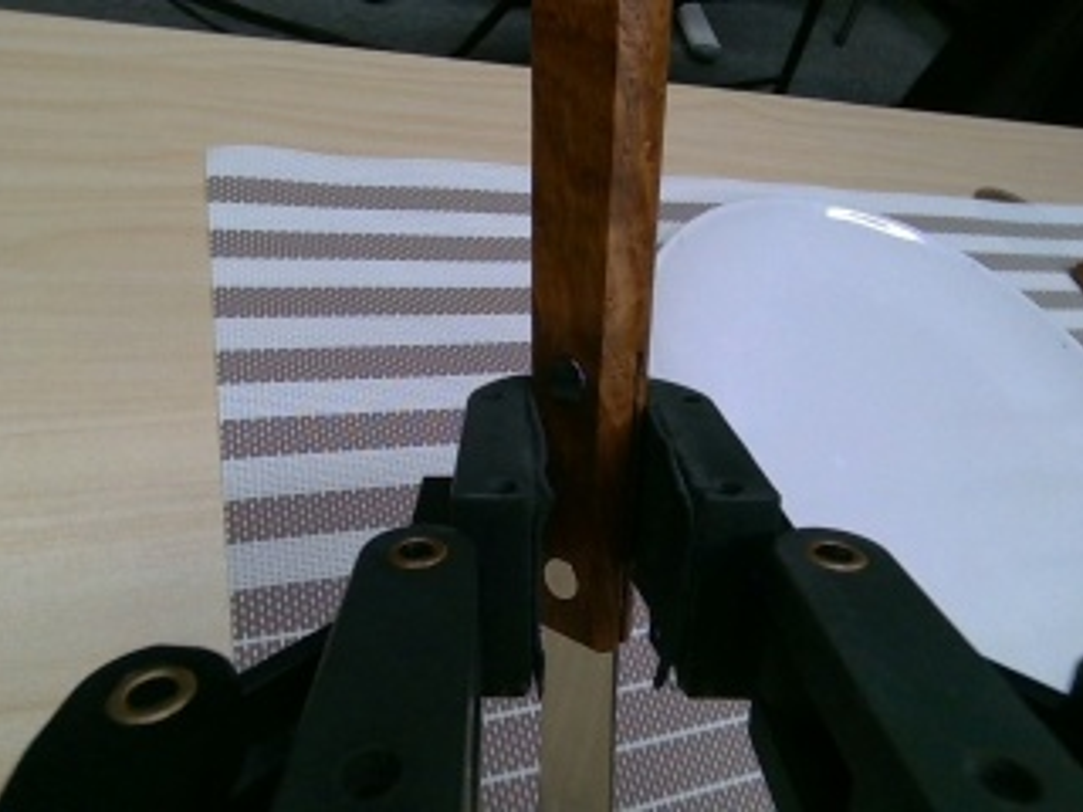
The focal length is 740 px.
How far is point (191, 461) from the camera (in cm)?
18.1
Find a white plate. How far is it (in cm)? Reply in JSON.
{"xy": [945, 438], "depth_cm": 25.1}
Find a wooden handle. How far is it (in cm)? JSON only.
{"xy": [580, 76], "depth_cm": 8.3}
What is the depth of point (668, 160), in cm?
30.7
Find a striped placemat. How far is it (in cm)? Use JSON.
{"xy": [367, 248], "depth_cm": 23.5}
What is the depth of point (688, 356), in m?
0.234
